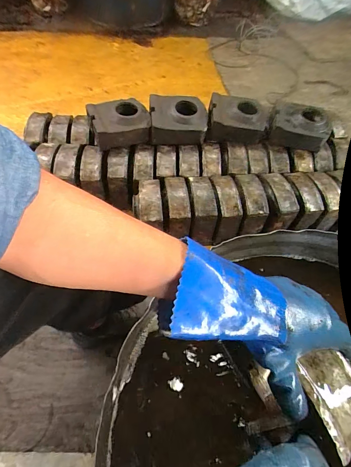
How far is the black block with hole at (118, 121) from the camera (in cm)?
97.0
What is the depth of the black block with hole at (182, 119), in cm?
97.9
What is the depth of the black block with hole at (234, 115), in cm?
98.7
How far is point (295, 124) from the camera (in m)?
0.937
